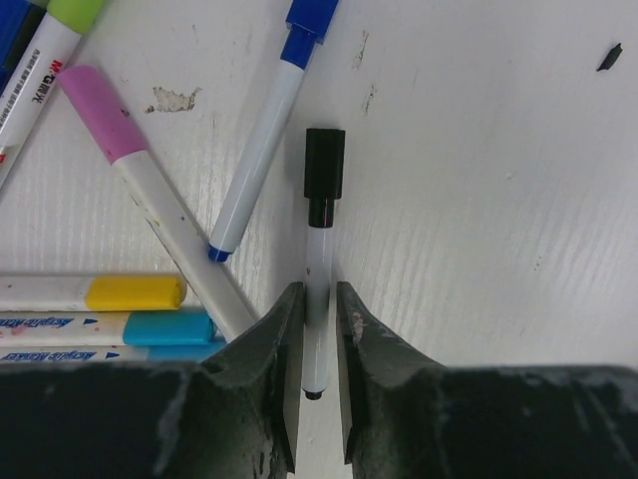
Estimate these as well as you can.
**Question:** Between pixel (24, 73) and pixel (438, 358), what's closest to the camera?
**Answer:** pixel (24, 73)

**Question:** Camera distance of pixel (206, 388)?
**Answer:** 37 millimetres

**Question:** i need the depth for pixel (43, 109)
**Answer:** 128 millimetres

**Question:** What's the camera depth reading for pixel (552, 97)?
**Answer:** 136 millimetres

